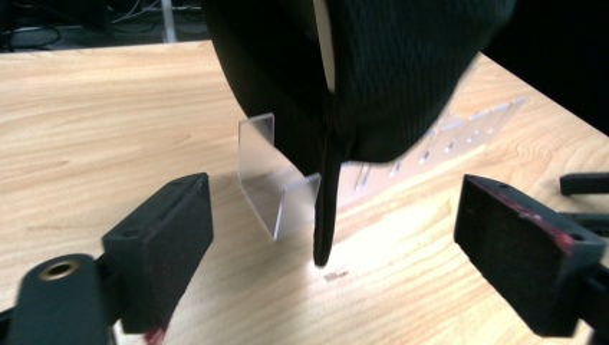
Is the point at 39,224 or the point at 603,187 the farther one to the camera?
the point at 603,187

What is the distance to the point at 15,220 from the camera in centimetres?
21.5

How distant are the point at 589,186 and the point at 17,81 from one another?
593 millimetres

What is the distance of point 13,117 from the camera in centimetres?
27.8

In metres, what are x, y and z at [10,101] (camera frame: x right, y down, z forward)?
(-0.274, -0.067, 0.288)

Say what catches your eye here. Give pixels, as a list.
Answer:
- bag (359,71)
- thin black strap (326,209)
- clear bent plastic stand (277,178)

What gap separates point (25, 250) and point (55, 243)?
1.6 cm

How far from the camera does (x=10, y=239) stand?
0.205 metres

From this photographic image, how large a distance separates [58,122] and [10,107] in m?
0.036

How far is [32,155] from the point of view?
26.1cm

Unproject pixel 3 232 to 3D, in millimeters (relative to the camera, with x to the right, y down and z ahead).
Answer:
(-200, 39, 206)

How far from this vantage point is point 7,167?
242 millimetres

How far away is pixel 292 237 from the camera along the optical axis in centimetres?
26.0

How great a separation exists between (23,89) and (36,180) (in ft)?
0.409

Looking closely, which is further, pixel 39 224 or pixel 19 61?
pixel 19 61

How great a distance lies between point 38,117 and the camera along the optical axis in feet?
0.960

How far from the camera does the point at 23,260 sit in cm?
19.9
